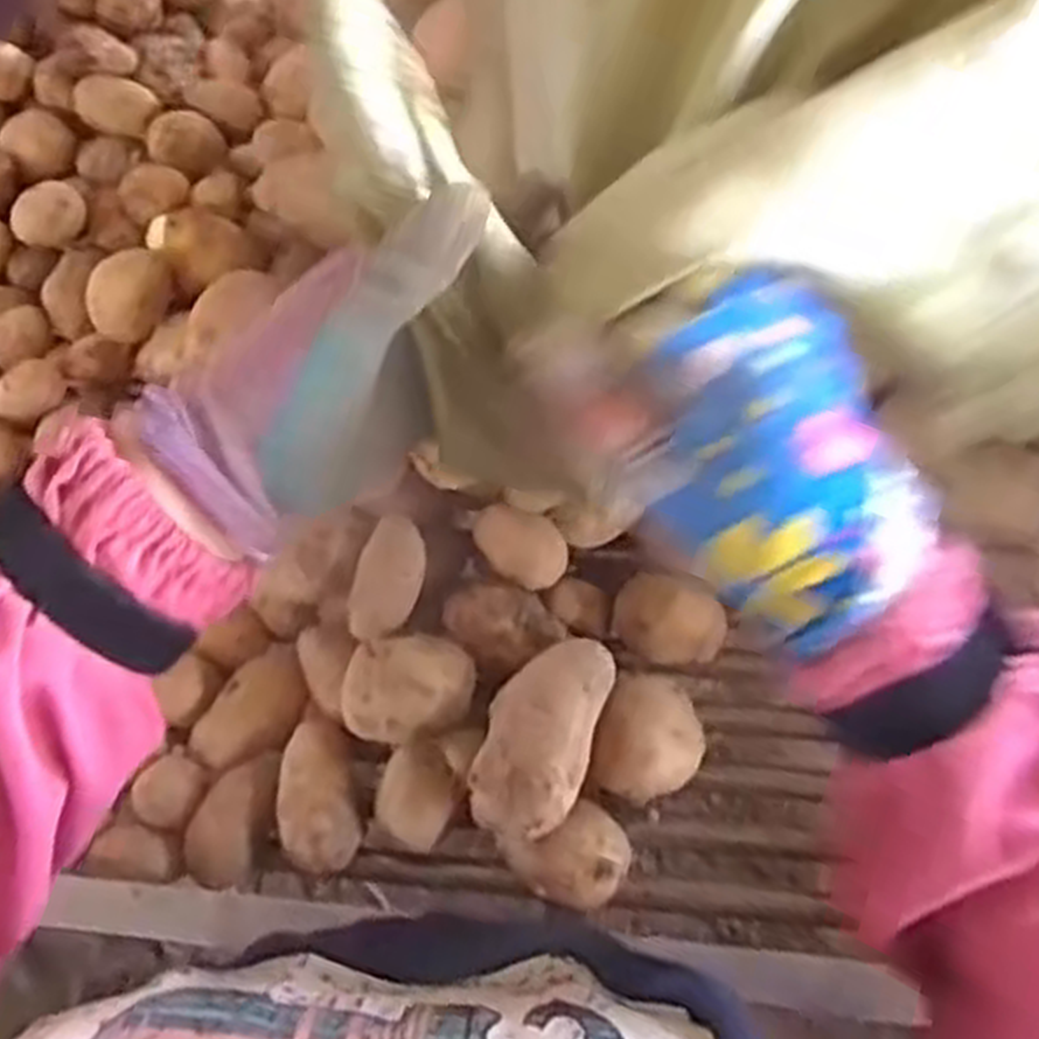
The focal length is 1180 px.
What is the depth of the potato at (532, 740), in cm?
63.9
